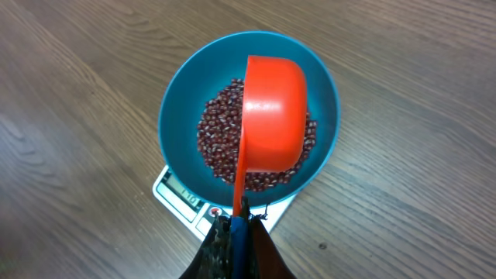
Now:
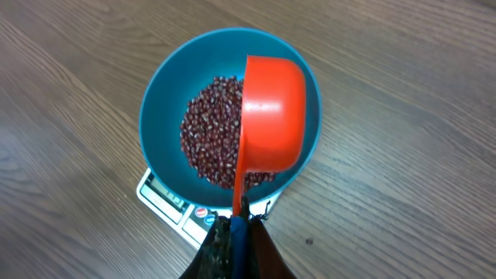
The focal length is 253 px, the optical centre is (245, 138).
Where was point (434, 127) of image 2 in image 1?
[456, 134]
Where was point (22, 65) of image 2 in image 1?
[50, 65]
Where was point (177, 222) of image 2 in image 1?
[191, 221]
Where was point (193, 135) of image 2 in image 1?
[210, 135]
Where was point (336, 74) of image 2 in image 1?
[355, 78]
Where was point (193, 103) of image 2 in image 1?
[210, 104]
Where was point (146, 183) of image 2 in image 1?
[162, 181]
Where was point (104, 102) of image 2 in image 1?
[124, 102]
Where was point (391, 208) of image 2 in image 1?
[409, 216]
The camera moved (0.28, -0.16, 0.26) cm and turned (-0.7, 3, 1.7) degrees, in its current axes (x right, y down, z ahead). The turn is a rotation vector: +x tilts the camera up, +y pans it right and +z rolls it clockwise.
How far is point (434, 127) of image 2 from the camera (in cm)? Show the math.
Match in image 1: (456, 134)
Lens distortion: small
Corrected for the turn = (456, 134) rotated by (0.7, -3, -1.7) degrees = (434, 125)
Parallax in y = 125 - 127 = -2 px, too small to triangulate
Estimated depth ≈ 28.1 cm
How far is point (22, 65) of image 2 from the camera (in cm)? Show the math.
Match in image 1: (50, 65)
Lens distortion: small
Corrected for the turn = (50, 65) rotated by (0.7, -3, -1.7) degrees = (25, 65)
Parallax in x = 25 - 22 = 3 px, too small to triangulate
Estimated depth ≈ 42.4 cm
